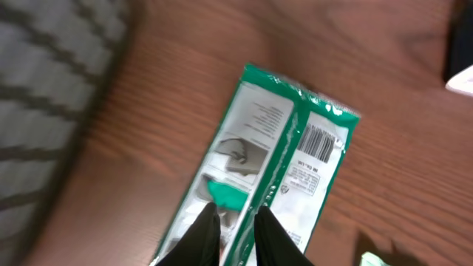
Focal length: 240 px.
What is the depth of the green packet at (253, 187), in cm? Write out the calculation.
True size ≈ 13.2 cm
Opposite edges: (201, 162), (317, 218)
Size in the image = √((317 − 201)² + (218 − 162)²) = 129 px
Distance from the camera = focal length × true size / size in the image = 240 × 13.2 / 129 = 24.6 cm
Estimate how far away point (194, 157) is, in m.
0.256
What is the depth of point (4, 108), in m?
0.138
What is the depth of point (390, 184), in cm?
26.7
